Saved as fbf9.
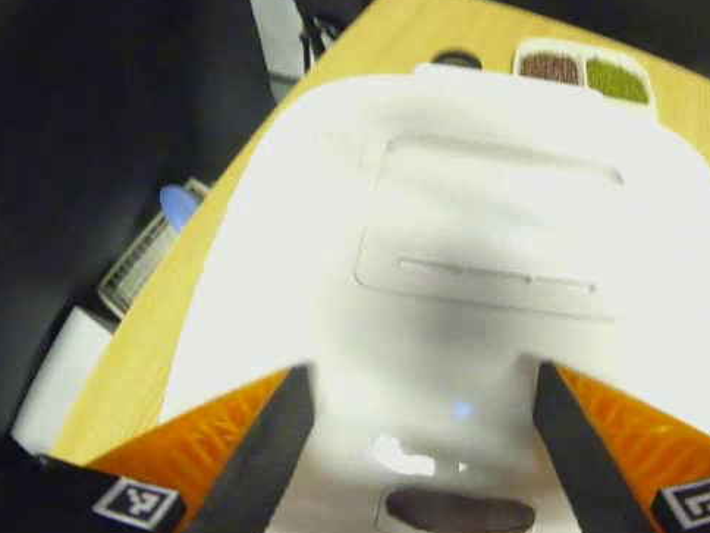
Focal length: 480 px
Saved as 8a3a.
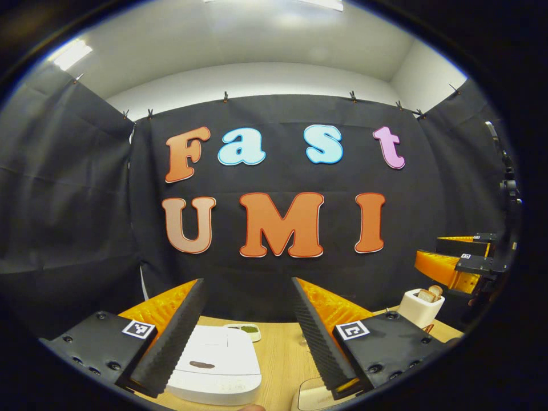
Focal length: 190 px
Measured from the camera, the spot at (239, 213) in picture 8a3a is 83.9 centimeters away.
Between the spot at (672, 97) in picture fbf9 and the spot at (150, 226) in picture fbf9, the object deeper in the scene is the spot at (150, 226) in picture fbf9.
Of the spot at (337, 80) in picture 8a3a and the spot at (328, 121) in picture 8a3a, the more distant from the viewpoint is the spot at (337, 80) in picture 8a3a.
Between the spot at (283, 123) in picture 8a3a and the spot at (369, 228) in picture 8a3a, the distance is 73.2 centimeters.
